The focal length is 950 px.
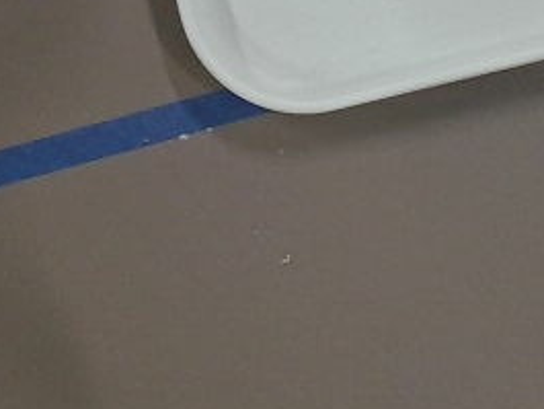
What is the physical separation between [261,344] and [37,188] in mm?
76

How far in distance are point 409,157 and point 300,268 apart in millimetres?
44

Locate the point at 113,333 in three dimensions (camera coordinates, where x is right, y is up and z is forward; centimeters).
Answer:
(-4.4, -3.6, 26.2)

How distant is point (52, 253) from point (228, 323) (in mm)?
53

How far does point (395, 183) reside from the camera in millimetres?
273

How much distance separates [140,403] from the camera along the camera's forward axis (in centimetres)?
26.1

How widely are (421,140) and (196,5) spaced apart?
0.244 feet

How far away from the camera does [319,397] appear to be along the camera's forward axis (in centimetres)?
26.7

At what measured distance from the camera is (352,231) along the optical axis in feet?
0.889

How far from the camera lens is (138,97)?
0.265 metres

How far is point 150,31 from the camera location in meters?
0.267

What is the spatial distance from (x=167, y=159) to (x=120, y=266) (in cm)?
3.3

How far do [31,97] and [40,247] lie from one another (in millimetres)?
42

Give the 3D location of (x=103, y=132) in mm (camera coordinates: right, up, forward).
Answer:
(-47, 20, 264)

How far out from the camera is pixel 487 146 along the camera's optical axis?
277 millimetres

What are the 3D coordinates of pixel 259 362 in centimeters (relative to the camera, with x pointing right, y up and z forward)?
(-0.3, -4.4, 26.6)

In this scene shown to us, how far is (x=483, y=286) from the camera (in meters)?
0.274

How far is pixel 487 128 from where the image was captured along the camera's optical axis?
0.277 m
